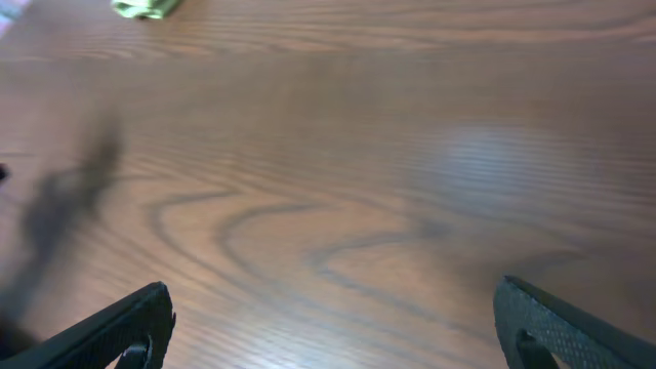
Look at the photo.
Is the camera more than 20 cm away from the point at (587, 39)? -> yes
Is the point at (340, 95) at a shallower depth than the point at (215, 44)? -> yes
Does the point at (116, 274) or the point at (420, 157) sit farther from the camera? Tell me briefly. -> The point at (116, 274), I'd say.
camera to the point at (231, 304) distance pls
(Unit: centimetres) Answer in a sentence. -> I'd say 27 cm.
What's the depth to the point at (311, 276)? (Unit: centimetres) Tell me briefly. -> Approximately 26 cm.
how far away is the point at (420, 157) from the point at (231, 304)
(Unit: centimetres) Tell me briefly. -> Roughly 20 cm.
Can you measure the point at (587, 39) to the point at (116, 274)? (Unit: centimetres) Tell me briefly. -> approx 47 cm
